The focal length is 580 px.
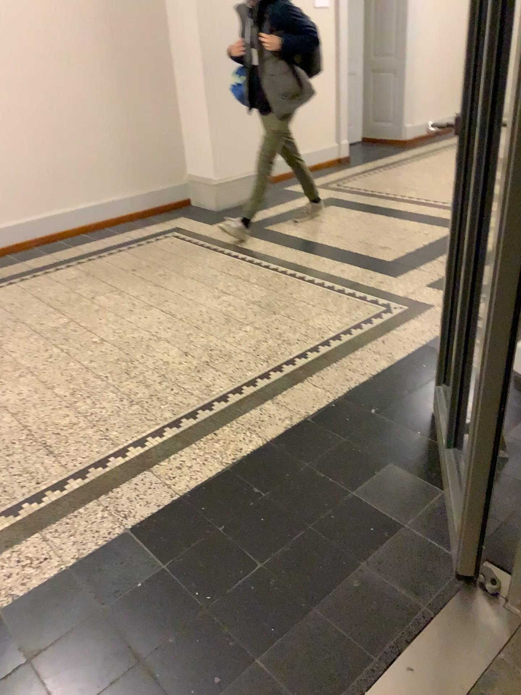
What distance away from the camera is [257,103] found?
14.1 ft

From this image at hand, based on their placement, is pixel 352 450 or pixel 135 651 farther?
pixel 352 450

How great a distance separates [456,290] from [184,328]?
177 cm

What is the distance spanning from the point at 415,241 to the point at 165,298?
6.02 ft

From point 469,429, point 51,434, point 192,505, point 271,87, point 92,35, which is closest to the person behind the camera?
point 469,429

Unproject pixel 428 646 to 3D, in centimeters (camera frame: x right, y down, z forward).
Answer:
(41, 74, 139)

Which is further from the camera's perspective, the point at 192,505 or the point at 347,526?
the point at 192,505

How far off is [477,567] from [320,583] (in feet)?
1.37

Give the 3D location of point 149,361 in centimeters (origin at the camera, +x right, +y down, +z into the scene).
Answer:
(-54, 10, 281)

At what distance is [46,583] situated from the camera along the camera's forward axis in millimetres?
1644

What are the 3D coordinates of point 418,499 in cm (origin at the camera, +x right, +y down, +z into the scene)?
(51, 51, 184)

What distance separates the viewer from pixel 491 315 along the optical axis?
110 centimetres

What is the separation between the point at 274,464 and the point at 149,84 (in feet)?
12.7

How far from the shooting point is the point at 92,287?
3.72 m

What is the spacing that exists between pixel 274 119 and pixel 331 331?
2.07 meters

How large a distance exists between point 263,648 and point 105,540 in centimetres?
62

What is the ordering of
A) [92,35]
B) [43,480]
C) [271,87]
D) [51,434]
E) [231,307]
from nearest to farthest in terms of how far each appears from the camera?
[43,480], [51,434], [231,307], [271,87], [92,35]

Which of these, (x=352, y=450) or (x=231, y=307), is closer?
(x=352, y=450)

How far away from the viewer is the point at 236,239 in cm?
436

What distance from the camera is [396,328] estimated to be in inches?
116

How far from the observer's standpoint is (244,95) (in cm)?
435

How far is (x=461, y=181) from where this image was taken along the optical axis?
1712 mm

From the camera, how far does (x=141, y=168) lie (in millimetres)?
4953
